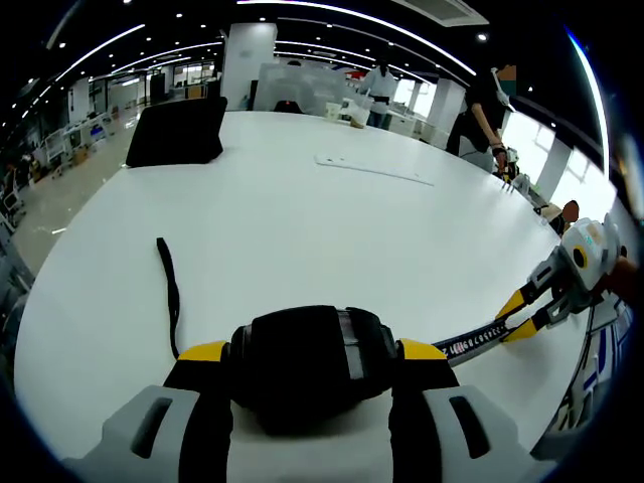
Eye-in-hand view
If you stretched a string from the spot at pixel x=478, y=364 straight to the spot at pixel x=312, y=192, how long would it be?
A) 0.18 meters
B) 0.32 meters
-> B
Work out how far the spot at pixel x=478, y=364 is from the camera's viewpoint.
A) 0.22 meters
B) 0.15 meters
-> B
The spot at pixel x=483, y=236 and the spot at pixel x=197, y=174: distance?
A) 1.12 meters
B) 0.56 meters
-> B
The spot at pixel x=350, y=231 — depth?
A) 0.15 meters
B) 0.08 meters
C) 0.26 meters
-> C
